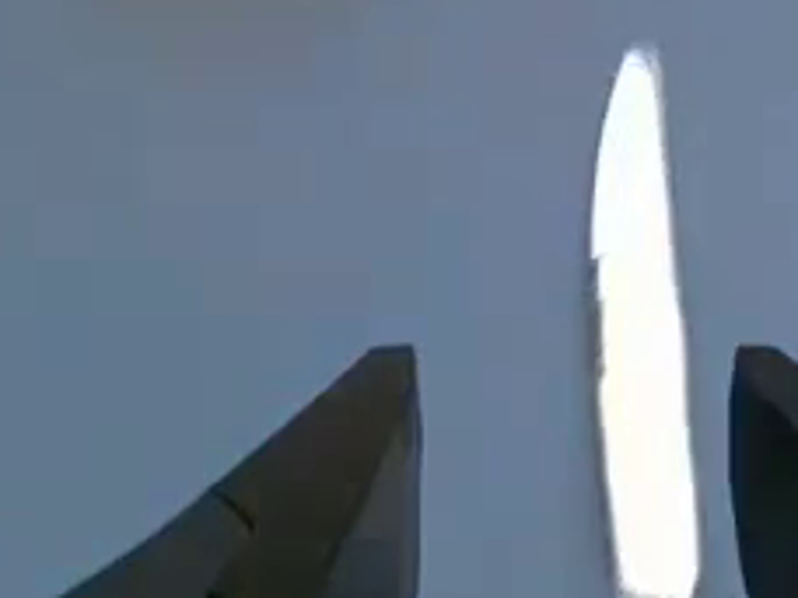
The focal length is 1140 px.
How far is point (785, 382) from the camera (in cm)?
9.7
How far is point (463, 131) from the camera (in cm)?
24.1
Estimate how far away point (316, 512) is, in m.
0.069
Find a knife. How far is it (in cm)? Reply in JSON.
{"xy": [635, 239], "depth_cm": 25.0}
